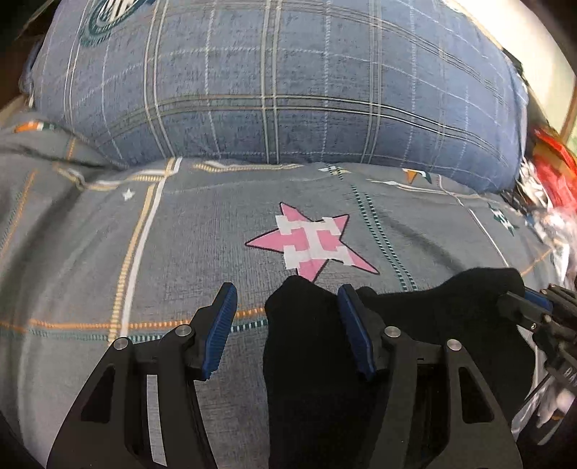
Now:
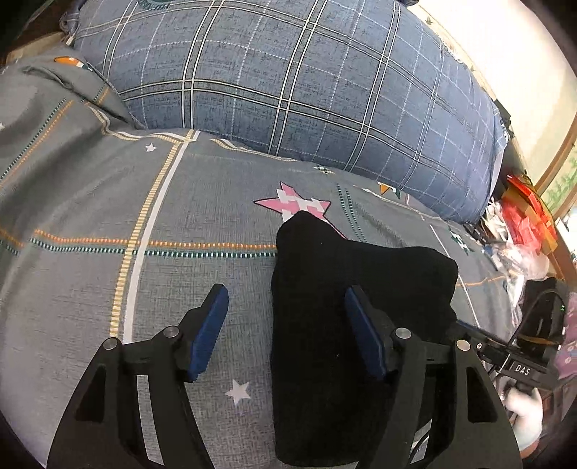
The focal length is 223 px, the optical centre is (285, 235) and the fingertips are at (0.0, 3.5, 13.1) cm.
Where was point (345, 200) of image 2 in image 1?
[366, 208]
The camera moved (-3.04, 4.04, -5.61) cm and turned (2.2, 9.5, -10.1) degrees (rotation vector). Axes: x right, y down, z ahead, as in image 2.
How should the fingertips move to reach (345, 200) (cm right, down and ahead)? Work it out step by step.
Same point in image 1: (366, 208)
Lens distortion: small
Corrected for the turn = (366, 208) rotated by (-2.2, -9.5, 10.1) degrees = (329, 228)
Disparity in y = 228 - 200 = 28 px
Pixels from centre = 228 - 235 = -7 px
Depth = (focal length * move down - pixels from centre * move ahead) / disparity = (223 * 4.04 - (-7) * (-5.61)) / 28 = (900.92 - 39.27) / 28 = 861.65 / 28 = 30.8 cm
Right of the camera: about 8.5 cm
Down from the camera: about -5.1 cm
From the fingertips = (right, down, depth) - fingertips = (8.5, -5.1, 30.8) - (0.0, 3.5, 13.1) = (8.5, -8.6, 17.7) cm
Would the fingertips close on that exact spot? no
